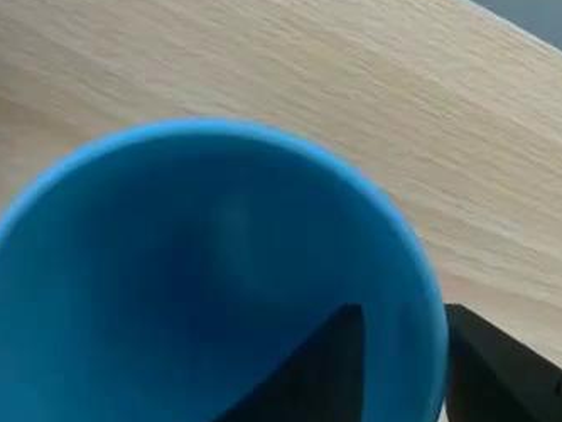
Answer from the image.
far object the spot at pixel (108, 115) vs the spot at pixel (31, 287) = spot at pixel (108, 115)
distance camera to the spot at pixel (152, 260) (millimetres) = 137
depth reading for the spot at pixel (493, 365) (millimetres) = 74
